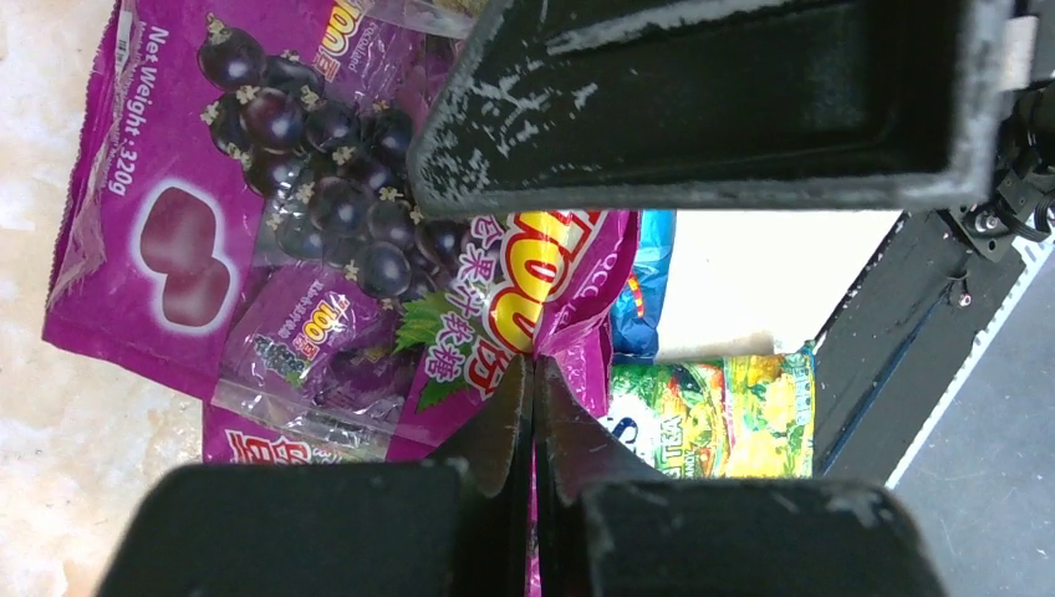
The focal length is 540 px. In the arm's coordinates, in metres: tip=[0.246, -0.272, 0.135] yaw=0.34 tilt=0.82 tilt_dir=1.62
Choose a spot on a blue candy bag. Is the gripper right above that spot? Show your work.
Blue candy bag: pixel (638, 304)
Going straight down, the gripper lands at: (536, 367)
Gap right in the image ≈ 0.083 m
Gap up in the image ≈ 0.007 m
Image right, in the arm's axes = (cos(yaw), sin(yaw)) = (cos(0.34), sin(0.34)) = (0.943, 0.333)
Image up, in the arm's axes = (-sin(yaw), cos(yaw)) = (-0.333, 0.943)
Move = gap right × image right + gap up × image up = 0.083 × (0.943, 0.333) + 0.007 × (-0.333, 0.943) = (0.076, 0.034) m
Target = tip + move = (0.246, -0.272) + (0.076, 0.034) = (0.322, -0.238) m
Distance to move = √(0.076² + 0.034²) = 0.083 m
Lined up (within 0.02 m)? 0.083 ≥ 0.02, so no
